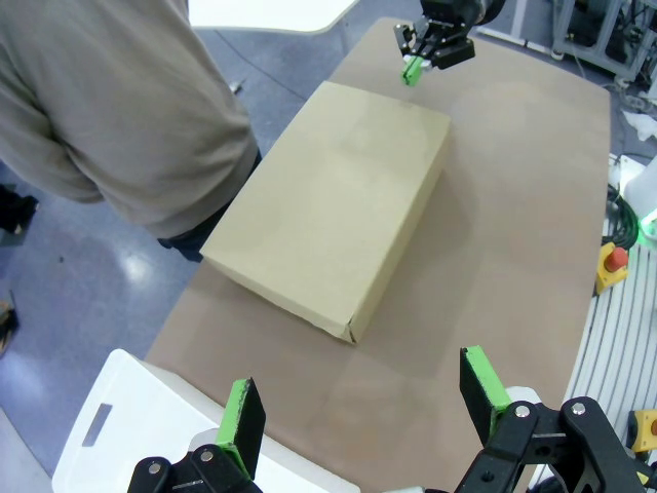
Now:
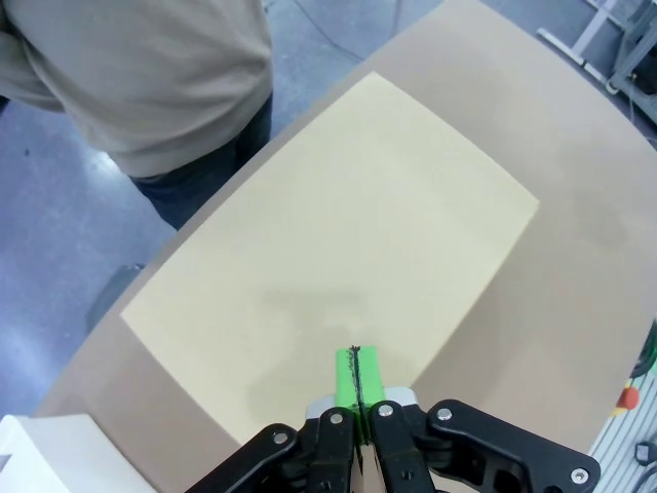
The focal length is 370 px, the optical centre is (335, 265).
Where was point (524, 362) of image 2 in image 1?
[502, 236]
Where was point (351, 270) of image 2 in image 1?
[342, 182]
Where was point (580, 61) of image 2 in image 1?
[521, 42]
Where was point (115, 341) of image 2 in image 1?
[193, 308]
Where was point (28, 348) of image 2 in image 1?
[99, 429]
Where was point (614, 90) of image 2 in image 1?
[559, 56]
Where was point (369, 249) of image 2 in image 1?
[349, 168]
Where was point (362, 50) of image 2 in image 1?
hidden
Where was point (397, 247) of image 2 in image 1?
[367, 162]
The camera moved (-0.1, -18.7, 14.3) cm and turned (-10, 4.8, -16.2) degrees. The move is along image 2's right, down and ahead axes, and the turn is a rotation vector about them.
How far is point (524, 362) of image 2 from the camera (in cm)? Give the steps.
Match in image 1: (502, 236)
Lens distortion: too large to triangulate
Estimated depth ~ 40.2 cm
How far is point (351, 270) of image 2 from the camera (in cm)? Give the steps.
Match in image 1: (342, 182)
Lens distortion: small
Corrected for the turn = (342, 182) rotated by (10, -4.8, 16.2) degrees = (344, 113)
Shift in y = 113 - 270 = -157 px
Pixels from centre = 113 - 265 = -152 px
Depth = (focal length * move down - pixels from centre * move ahead) / shift = (370 * (-18.7) - (-152) * 14.3) / (-157) = (-6919 - (-2173.6)) / (-157) = -4745.4 / (-157) = 30.2 cm
